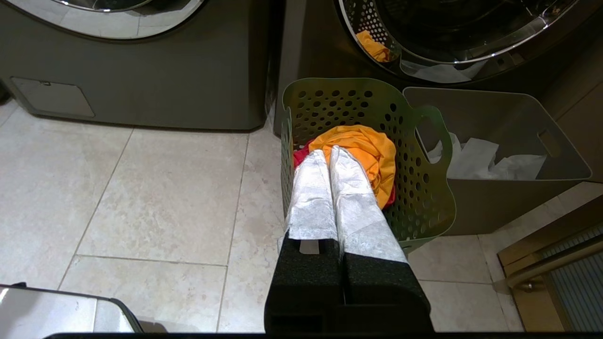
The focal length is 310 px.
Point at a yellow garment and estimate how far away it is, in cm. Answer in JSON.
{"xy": [375, 48], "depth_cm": 67.4}
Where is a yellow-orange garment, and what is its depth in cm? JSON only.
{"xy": [369, 145], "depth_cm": 66.2}
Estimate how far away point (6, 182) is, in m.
0.742
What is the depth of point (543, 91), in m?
0.781
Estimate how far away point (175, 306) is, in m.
0.636
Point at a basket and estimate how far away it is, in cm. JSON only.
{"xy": [325, 102], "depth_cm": 71.5}
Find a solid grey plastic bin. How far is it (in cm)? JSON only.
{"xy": [497, 117], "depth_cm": 80.6}
